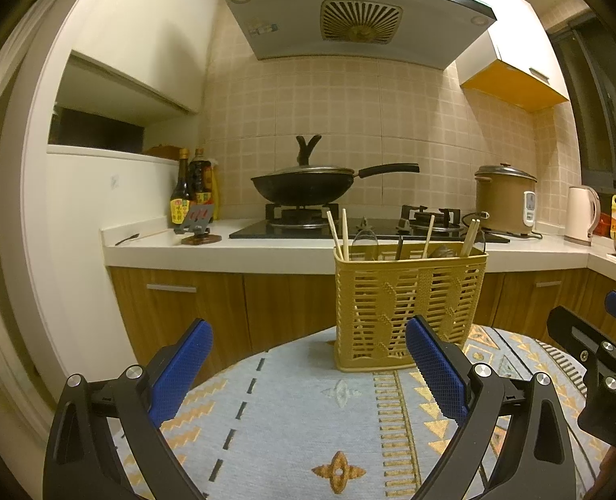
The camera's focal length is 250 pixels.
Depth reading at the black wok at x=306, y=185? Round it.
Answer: 63 centimetres
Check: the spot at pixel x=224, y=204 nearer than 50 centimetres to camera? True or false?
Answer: false
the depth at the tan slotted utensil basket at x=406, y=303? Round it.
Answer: 25 centimetres
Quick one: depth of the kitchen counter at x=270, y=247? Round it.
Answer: 45 centimetres
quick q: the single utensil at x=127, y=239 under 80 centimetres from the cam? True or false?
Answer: true
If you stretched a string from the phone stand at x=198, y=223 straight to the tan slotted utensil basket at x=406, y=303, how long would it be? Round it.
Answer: 42 centimetres
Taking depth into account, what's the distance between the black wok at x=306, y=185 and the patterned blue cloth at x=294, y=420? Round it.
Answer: 54 centimetres
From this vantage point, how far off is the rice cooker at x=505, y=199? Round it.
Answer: 64 centimetres
